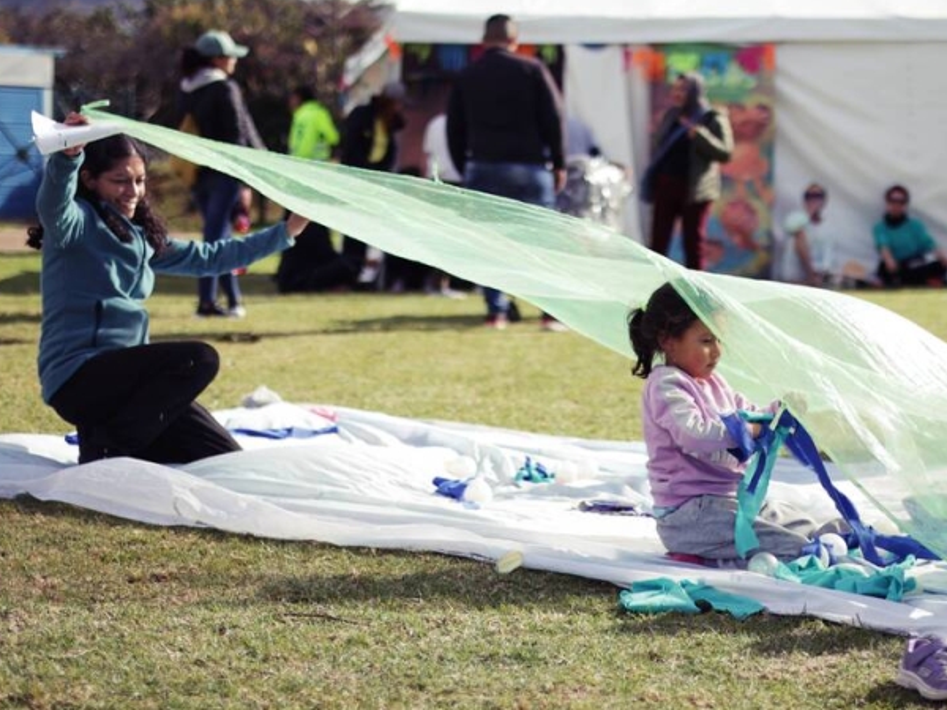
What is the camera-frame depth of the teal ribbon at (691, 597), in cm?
403.9
